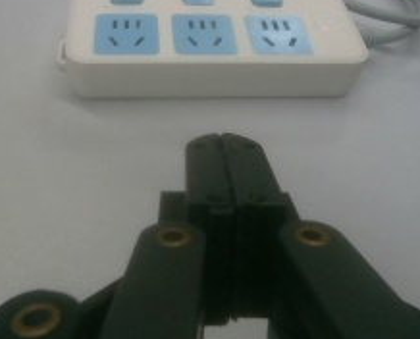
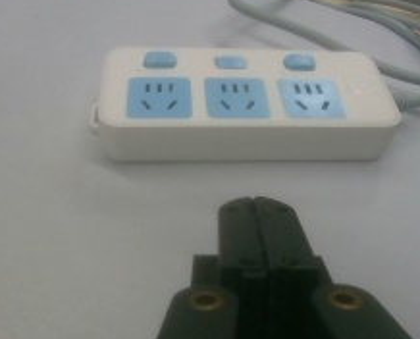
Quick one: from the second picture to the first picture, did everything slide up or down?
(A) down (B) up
B

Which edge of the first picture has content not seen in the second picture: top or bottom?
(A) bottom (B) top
A

